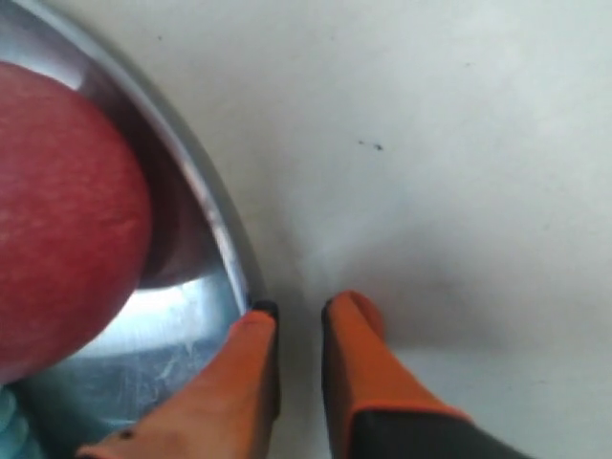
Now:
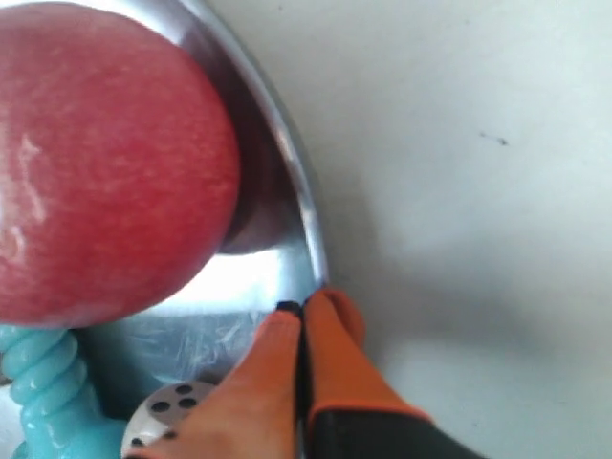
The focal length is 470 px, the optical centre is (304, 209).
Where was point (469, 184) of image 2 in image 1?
[356, 188]
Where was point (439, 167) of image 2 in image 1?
[327, 176]
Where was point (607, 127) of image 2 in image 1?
[466, 124]
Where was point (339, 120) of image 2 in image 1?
[231, 140]
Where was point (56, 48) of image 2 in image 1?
out of view
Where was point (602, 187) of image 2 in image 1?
[470, 180]
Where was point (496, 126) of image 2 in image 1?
[371, 133]
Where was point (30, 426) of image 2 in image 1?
out of view
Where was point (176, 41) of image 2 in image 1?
[63, 79]
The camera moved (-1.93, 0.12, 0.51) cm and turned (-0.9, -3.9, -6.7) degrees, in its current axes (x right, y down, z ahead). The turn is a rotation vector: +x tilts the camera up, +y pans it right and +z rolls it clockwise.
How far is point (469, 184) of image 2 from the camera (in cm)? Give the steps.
In image 1: (356, 188)
Lens distortion: small
With the camera's turn undone = (356, 188) rotated by (0.9, 3.9, 6.7) degrees = (391, 189)
Disparity in x = 391 - 469 = -78 px
Pixels from centre = 391 - 304 = 87 px
Depth = (focal length × move right - pixels from centre × move ahead) / disparity = (470 × (-1.93) - 87 × 0.51) / (-78) = (-907.1 - 44.37) / (-78) = -951.47 / (-78) = 12.2 cm
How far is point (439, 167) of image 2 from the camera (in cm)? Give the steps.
In image 1: (327, 176)
Lens distortion: small
With the camera's turn undone = (327, 176) rotated by (0.9, 3.9, 6.7) degrees = (363, 173)
Disparity in x = 363 - 439 = -76 px
Pixels from centre = 363 - 304 = 59 px
Depth = (focal length × move right - pixels from centre × move ahead) / disparity = (470 × (-1.93) - 59 × 0.51) / (-76) = (-907.1 - 30.09) / (-76) = -937.19 / (-76) = 12.3 cm
